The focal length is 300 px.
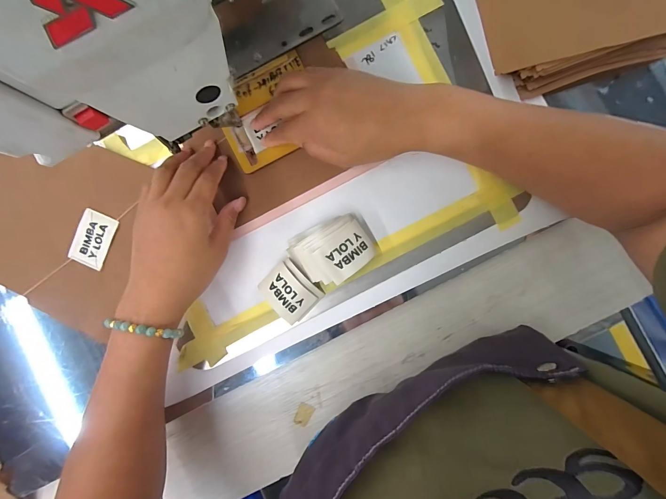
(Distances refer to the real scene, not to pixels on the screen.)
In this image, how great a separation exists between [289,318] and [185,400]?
0.14 meters

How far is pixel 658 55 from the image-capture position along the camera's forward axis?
11.77 inches

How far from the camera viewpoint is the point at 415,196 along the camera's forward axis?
0.31 metres

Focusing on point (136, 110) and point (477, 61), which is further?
point (477, 61)

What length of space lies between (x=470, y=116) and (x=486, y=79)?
116 millimetres

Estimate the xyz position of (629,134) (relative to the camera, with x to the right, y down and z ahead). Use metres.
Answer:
(0.217, -0.084, 0.218)

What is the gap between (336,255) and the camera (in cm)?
28.6

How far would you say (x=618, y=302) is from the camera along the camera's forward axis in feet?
1.02

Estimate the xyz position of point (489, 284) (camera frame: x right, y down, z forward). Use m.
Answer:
(0.169, 0.038, 0.320)

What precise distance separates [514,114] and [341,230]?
0.552ft

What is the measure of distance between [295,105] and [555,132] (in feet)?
0.68

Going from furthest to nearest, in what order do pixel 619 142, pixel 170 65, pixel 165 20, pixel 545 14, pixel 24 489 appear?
1. pixel 24 489
2. pixel 545 14
3. pixel 619 142
4. pixel 170 65
5. pixel 165 20

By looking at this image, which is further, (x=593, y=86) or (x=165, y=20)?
(x=593, y=86)

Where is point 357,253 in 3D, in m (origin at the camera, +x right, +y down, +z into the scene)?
(0.023, 0.004, 0.288)

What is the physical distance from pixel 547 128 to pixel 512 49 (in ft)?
0.39

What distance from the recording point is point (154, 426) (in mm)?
273

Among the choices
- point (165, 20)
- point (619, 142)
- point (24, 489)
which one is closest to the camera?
point (165, 20)

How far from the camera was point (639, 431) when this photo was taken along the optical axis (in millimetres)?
155

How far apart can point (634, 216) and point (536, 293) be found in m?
0.11

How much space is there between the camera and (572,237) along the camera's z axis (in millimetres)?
317

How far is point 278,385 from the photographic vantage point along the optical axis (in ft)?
1.09

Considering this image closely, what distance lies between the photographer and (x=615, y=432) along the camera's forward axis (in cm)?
15.9

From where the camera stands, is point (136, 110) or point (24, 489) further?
point (24, 489)
